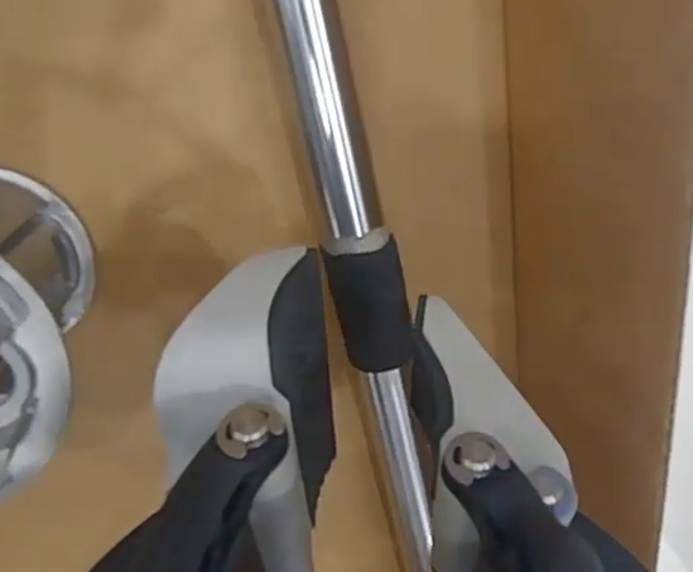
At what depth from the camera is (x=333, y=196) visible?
0.441 feet

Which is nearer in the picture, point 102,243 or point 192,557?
point 192,557

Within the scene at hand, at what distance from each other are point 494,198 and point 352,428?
3.05 inches

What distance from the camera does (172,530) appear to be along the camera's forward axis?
0.078 metres

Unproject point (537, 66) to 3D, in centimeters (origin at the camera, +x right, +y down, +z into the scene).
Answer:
(4.3, -5.0, 13.9)

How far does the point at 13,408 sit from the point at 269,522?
0.147 feet

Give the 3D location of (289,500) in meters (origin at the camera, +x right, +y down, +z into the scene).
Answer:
(-0.009, 0.033, 0.092)

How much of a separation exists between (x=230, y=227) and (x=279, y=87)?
35 millimetres

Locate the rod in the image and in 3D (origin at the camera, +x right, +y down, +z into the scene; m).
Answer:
(298, 15), at (-0.009, -0.053, 0.120)

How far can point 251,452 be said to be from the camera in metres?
0.090

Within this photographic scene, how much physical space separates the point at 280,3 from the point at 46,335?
0.252 ft

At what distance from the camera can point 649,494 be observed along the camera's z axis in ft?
0.465

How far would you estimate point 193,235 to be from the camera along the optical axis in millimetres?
149

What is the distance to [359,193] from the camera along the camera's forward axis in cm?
13.5

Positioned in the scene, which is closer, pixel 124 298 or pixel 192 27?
pixel 192 27

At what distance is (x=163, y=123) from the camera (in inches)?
5.41

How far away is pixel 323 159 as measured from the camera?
131mm

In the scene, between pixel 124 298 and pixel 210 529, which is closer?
pixel 210 529
